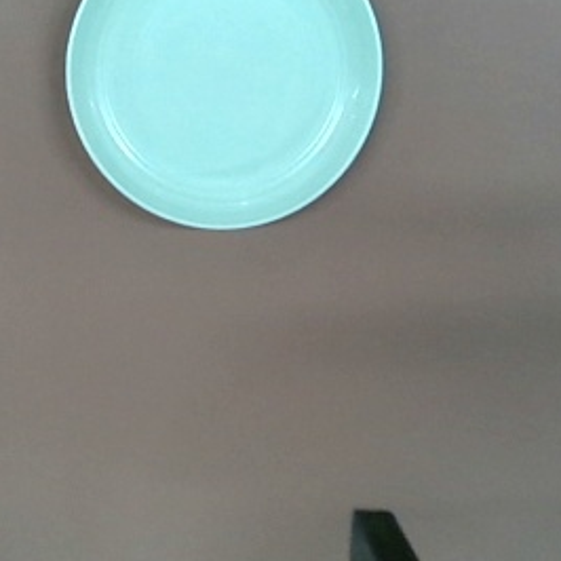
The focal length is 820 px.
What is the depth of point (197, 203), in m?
0.54
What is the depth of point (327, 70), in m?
0.53
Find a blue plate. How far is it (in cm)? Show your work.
Pixel: (224, 47)
Edges: (68, 69), (380, 69)
Span in the image = 380 − 68 = 312 px
Real span ≈ 19.6 cm
Depth = focal length × real span / span in the image = 820 × 19.6 / 312 = 51.5 cm
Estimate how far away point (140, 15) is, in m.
0.52
